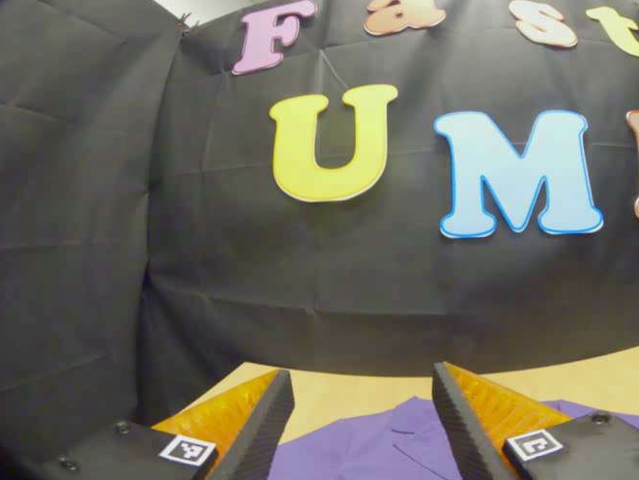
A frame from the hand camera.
The surface at (205, 173) is at a depth of 30.3 inches.
The estimated distance from the surface at (196, 127) to the surface at (269, 36) is 14.4 inches.
The depth of the surface at (269, 36) is 27.8 inches.
From the lens, the surface at (419, 304) is about 24.1 inches away.
The additional distance from the camera to the surface at (196, 127), beyond the surface at (384, 276), is 5.3 inches.
From the surface at (384, 276) to the surface at (205, 173) it is 21.3 inches.
